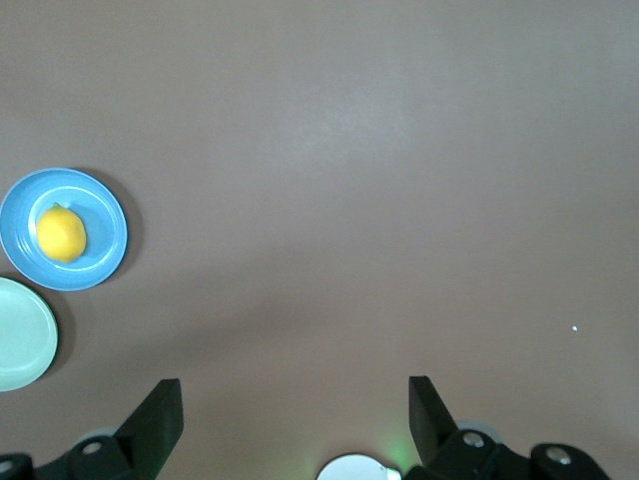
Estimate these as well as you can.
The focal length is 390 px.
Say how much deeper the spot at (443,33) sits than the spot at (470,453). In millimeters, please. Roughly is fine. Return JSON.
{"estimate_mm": 523}
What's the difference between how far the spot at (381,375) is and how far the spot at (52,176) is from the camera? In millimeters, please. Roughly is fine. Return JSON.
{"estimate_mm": 97}
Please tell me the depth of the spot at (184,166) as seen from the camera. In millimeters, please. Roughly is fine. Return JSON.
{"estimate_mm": 633}
